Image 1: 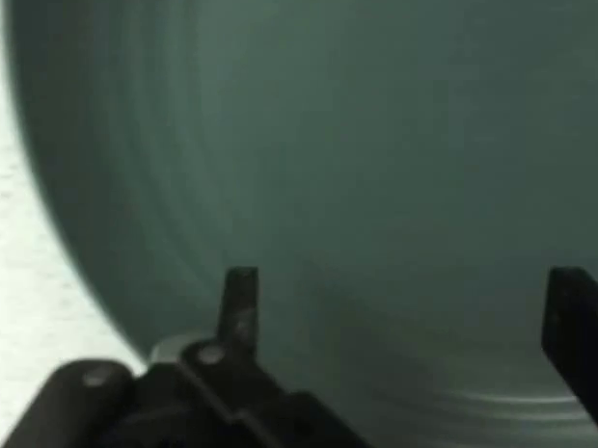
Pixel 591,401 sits 6 inches from the camera.
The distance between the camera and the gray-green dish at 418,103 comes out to 7 inches.
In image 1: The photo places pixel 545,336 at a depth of 7 inches.
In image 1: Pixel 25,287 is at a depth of 8 inches.
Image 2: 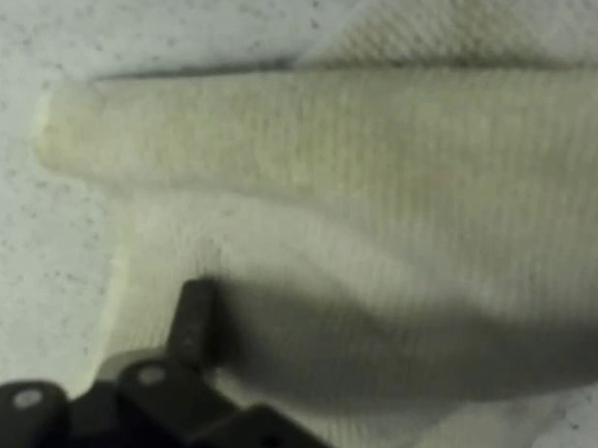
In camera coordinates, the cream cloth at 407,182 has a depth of 5 inches.
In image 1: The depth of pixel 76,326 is 9 inches.
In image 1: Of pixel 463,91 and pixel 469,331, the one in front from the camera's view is pixel 463,91.
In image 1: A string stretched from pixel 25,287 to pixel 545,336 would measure 6 inches.
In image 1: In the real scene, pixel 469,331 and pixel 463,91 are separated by 3 inches, point to point.
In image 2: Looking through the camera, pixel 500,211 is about 5 inches away.
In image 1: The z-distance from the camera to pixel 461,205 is 8 inches.
